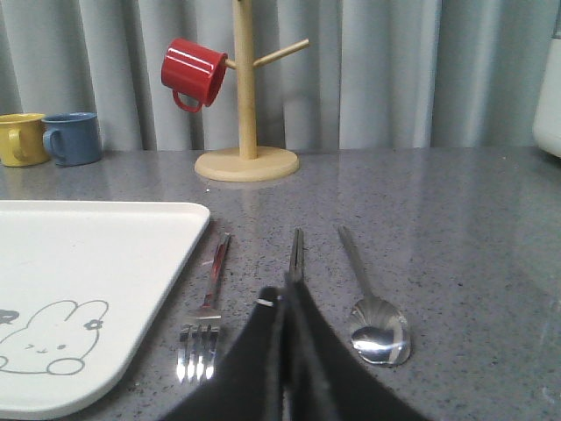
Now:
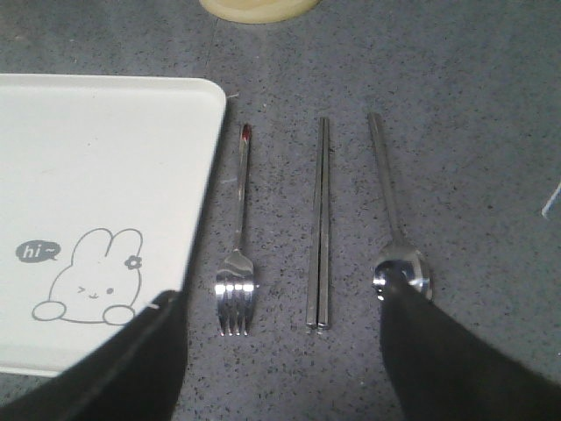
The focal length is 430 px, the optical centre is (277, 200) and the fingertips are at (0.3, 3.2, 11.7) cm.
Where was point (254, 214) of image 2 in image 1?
[227, 290]
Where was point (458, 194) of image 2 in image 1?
[428, 276]
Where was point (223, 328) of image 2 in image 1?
[182, 377]
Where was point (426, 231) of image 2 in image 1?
[400, 301]
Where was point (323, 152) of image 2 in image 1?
[297, 247]
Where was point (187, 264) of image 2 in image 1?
[149, 324]
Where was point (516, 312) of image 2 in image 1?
[505, 361]
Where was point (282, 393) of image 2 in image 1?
out of view
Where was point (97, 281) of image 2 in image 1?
[50, 339]
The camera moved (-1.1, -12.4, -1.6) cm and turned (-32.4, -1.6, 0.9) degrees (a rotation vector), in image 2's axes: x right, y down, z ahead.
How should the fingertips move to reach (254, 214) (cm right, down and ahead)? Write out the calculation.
Same point in image 1: (227, 290)
Lens distortion: small
With the camera's turn undone = (227, 290) rotated by (32.4, 1.6, -0.9) degrees = (237, 39)
Shift in y = 39 - 214 = -175 px
Pixels from centre = 39 - 200 = -161 px
Depth = (focal length * move down - pixels from centre * move ahead) / shift = (430 * (-12.4) - (-161) * (-1.6)) / (-175) = (-5332 - 257.6) / (-175) = -5589.6 / (-175) = 31.9 cm
Right of the camera = (x - centre x) * depth / focal length = (254 - 277) * 31.9 / 430 = -1.7 cm
Down from the camera = (y - centre y) * depth / focal length = (214 - 200) * 31.9 / 430 = 1.0 cm
From the fingertips = (right, down, depth) - fingertips = (-1.7, 1.0, 31.9) - (0.3, 3.2, 11.7) = (-2.0, -2.2, 20.2) cm
If I closed now, would that point be between the fingertips? no
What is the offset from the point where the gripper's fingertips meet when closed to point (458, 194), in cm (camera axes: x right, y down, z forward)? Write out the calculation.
Same point in image 1: (428, 276)
Lens distortion: small
With the camera's turn undone = (428, 276) rotated by (32.4, 1.6, -0.9) degrees = (452, 20)
Shift in y = 20 - 194 = -174 px
Pixels from centre = 20 - 200 = -180 px
Depth = (focal length * move down - pixels from centre * move ahead) / shift = (430 * (-12.4) - (-180) * (-1.6)) / (-174) = (-5332 - 288) / (-174) = -5620 / (-174) = 32.3 cm
Right of the camera = (x - centre x) * depth / focal length = (458 - 277) * 32.3 / 430 = 13.6 cm
Down from the camera = (y - centre y) * depth / focal length = (194 - 200) * 32.3 / 430 = -0.5 cm
From the fingertips = (right, down, depth) - fingertips = (13.6, -0.5, 32.3) - (0.3, 3.2, 11.7) = (13.3, -3.7, 20.6) cm
If I closed now, would that point be between the fingertips? no
